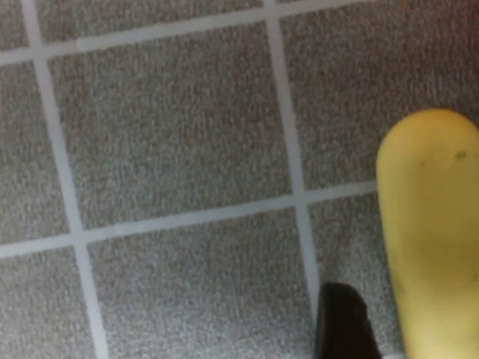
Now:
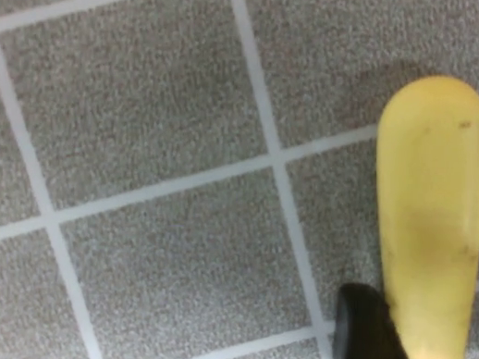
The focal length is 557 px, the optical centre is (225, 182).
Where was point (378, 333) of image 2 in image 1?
on the gripper
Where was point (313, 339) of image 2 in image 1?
out of view
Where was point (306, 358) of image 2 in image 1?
out of view
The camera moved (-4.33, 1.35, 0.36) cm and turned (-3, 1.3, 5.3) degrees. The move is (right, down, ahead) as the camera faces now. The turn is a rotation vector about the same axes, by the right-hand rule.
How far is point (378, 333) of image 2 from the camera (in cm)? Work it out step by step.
In image 1: it moves with the camera, so can't triangulate
Depth by eye: about 8.8 cm
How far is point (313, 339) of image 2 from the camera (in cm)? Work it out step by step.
In image 1: out of view, so can't triangulate
Depth by eye: about 12.3 cm
